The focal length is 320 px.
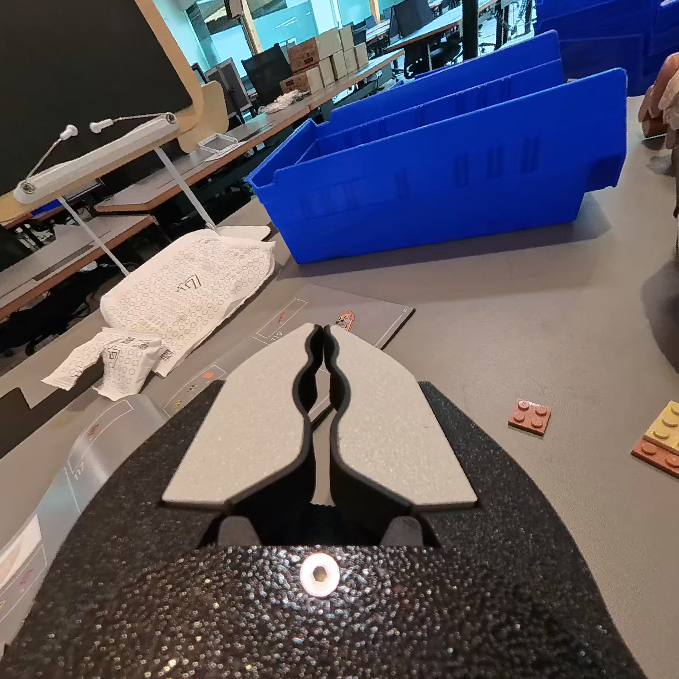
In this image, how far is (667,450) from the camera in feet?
0.471

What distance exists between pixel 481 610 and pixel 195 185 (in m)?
1.982

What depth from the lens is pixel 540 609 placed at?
0.045 meters

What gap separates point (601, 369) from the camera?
0.182 m

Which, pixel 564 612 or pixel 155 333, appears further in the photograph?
pixel 155 333

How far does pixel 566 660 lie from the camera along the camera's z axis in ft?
0.133

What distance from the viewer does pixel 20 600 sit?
168 mm

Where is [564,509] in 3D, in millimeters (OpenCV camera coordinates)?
(97, 74, 140)

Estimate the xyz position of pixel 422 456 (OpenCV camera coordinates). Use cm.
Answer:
(1.8, 2.6, 7.2)

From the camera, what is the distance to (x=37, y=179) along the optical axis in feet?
1.140

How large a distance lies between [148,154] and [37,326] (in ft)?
4.367

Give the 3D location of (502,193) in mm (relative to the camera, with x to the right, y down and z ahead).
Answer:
(132, -119, 277)

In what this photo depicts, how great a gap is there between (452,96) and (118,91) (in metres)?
0.404

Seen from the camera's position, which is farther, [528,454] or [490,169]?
[490,169]

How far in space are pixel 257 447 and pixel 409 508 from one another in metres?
0.035

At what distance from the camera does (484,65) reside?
37.5 centimetres

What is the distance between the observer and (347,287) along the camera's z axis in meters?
0.315

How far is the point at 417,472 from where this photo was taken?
0.223 feet

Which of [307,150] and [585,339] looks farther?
[307,150]

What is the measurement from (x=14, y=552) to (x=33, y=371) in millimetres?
276

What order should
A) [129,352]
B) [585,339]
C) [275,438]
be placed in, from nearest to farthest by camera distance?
[275,438] → [585,339] → [129,352]

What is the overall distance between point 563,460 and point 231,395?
0.514ft

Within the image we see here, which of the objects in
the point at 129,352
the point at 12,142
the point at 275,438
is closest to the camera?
the point at 275,438
